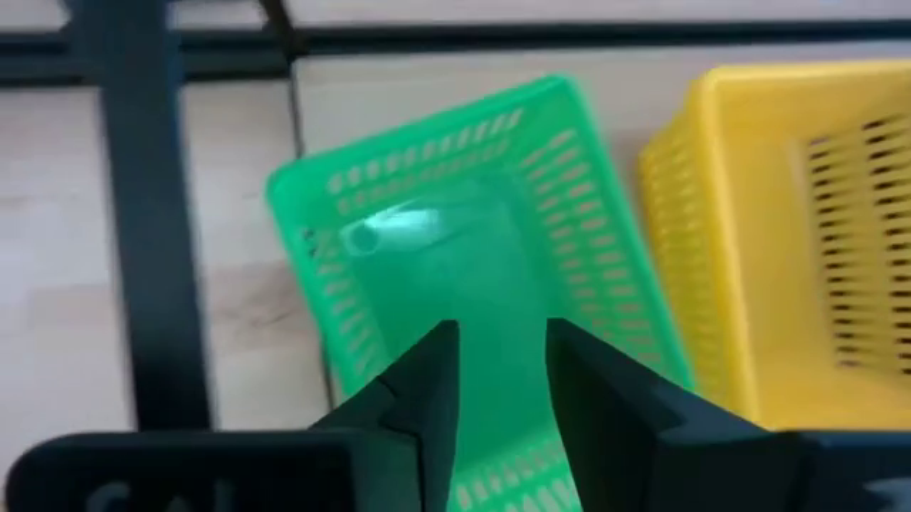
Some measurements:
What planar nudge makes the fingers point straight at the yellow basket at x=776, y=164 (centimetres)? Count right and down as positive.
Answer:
15.7, -2.1
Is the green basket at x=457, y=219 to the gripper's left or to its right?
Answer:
left
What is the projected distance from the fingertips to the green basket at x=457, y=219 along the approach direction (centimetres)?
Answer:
11.5
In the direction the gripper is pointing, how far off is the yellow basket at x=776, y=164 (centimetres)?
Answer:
14.9
